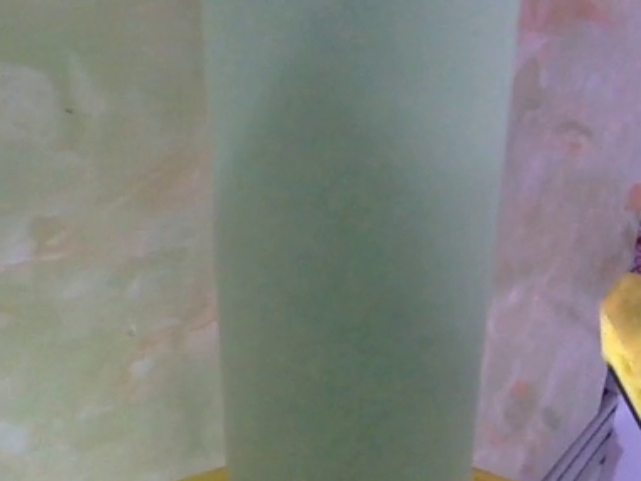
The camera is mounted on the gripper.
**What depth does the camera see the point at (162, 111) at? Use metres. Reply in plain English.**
Relative to the camera, the point at (162, 111) sits at a depth of 0.15 metres.

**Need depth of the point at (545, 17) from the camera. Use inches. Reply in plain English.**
The estimated depth of the point at (545, 17) from the camera is 12 inches.

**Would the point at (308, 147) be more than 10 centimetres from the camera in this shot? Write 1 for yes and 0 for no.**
0

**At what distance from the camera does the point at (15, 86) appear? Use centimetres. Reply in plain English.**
The point at (15, 86) appears at a camera distance of 12 centimetres.

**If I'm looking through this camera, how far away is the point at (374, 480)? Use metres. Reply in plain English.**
The point at (374, 480) has a depth from the camera of 0.05 metres.

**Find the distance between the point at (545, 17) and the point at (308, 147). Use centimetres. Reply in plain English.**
Between the point at (545, 17) and the point at (308, 147), the distance is 28 centimetres.

